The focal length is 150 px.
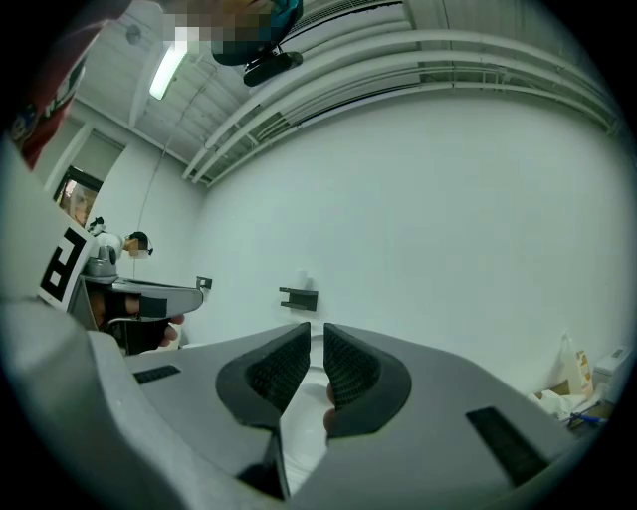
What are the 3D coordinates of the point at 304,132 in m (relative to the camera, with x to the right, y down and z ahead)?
(-0.151, -1.121, 1.207)

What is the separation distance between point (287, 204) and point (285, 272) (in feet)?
1.502

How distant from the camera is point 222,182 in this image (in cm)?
182.5

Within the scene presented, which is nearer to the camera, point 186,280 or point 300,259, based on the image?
point 300,259

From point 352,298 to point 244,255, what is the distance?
824 millimetres

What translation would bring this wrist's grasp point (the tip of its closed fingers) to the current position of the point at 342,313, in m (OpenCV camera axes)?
(0.103, 0.208, 0.492)

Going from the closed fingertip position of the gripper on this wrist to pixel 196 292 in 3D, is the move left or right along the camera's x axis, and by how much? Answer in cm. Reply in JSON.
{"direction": "left", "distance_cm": 12.7}

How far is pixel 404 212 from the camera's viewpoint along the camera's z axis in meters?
0.597

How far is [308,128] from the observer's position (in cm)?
120.4

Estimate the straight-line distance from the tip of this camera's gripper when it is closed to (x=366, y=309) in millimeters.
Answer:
523

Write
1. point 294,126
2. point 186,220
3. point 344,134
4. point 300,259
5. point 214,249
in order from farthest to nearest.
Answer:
point 186,220
point 214,249
point 294,126
point 344,134
point 300,259

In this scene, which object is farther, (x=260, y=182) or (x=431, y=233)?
(x=260, y=182)

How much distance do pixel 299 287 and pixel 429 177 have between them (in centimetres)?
79.8

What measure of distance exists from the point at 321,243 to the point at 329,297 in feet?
0.868

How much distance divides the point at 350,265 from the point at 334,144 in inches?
34.58

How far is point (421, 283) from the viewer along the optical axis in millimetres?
492

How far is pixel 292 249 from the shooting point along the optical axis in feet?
2.717

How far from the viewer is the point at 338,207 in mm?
765

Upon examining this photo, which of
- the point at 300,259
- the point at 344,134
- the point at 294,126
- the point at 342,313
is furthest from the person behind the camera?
the point at 294,126

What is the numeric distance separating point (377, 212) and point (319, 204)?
0.331m

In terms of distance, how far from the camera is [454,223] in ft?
1.579

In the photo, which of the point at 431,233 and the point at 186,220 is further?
the point at 186,220

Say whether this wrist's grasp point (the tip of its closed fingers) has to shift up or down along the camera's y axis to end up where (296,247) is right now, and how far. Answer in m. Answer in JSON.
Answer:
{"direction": "up", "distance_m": 0.072}

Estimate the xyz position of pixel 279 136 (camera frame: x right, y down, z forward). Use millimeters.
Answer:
(-401, -1121, 1241)

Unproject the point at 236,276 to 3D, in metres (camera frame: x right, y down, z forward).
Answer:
(-0.608, 0.185, 1.002)

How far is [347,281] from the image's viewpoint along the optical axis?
0.630 m

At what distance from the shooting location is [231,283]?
1012 millimetres
